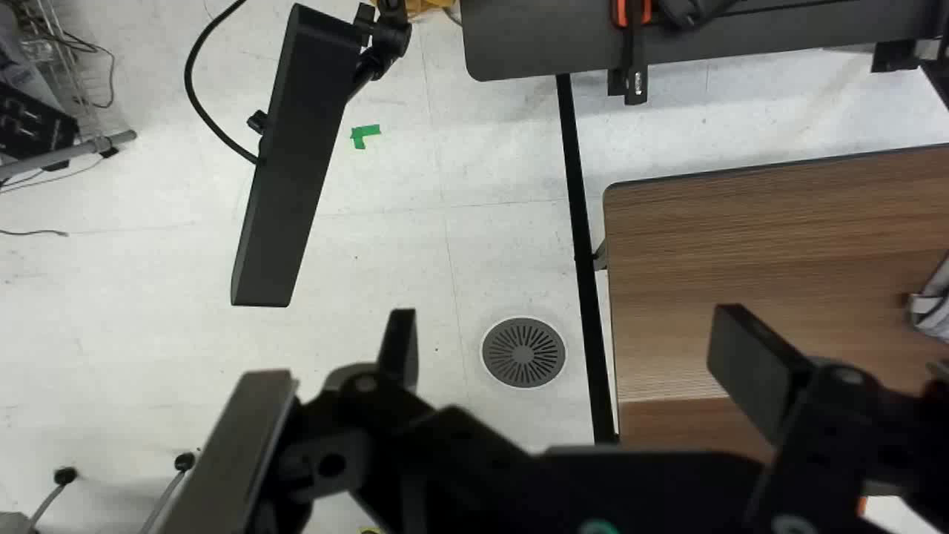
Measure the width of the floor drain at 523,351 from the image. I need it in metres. 0.253 m
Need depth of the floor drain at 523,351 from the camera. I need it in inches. 64.3 in
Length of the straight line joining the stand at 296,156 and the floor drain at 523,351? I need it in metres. 1.398 m
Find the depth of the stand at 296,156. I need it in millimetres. 289 mm
